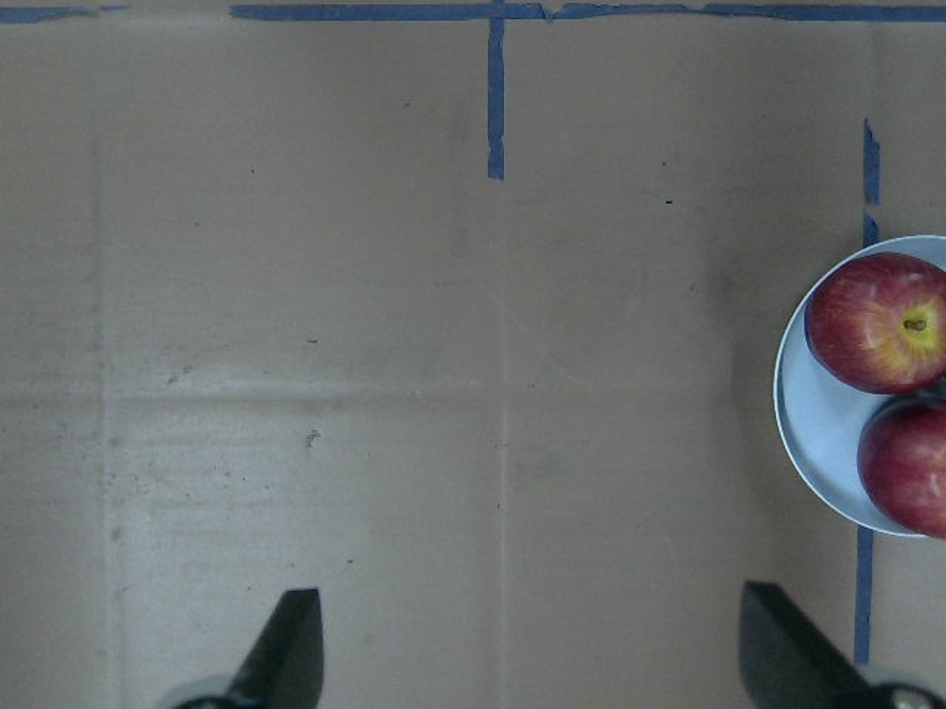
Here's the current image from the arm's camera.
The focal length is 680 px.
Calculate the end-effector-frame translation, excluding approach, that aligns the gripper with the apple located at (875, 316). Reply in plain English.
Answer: I'd say 19.7 cm right and 6.0 cm up.
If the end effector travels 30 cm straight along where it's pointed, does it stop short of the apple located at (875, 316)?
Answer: No
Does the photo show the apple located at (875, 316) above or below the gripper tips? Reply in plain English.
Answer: The apple located at (875, 316) appears above the gripper tips in the photo.
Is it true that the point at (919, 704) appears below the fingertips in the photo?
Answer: Yes.
